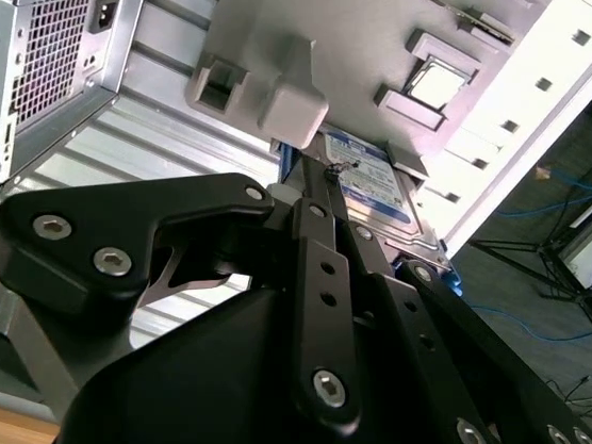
Prompt: Determine the distance from the spot at (145, 138) to the disk @ (373, 183).
Response: 0.209m

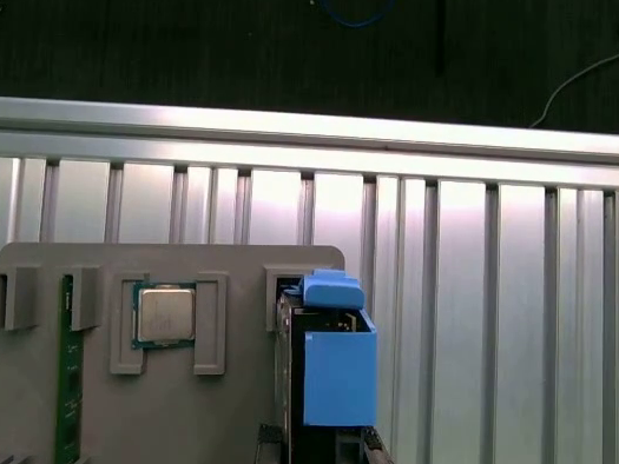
Prompt: Determine the distance from the spot at (131, 194) to the spot at (61, 119).
Response: 0.062m

